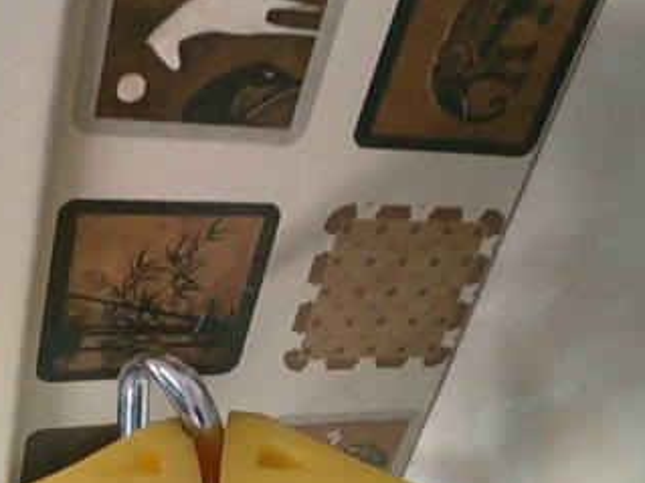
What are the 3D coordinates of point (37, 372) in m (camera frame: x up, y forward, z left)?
(-0.016, 0.096, 0.035)

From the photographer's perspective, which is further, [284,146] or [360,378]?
[360,378]

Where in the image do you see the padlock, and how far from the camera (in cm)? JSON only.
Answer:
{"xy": [162, 366], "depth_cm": 9.4}

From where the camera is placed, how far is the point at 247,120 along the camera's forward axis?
0.289 feet

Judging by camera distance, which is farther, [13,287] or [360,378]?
[360,378]

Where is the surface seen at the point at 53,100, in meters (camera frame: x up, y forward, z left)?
(0.014, 0.075, 0.027)

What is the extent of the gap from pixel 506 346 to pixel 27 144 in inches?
3.00

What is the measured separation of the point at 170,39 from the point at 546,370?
0.069 metres

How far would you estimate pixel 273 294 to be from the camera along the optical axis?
10.6 centimetres

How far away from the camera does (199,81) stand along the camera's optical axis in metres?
0.083

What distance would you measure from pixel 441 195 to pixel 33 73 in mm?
57

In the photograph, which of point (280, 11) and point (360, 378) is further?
point (360, 378)

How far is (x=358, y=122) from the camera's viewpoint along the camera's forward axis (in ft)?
0.311

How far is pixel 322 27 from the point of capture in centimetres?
8.5

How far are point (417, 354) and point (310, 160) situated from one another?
44 mm

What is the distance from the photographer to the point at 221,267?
0.099 meters

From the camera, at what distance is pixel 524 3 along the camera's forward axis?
0.096m

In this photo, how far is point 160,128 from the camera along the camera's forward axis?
8.4 cm
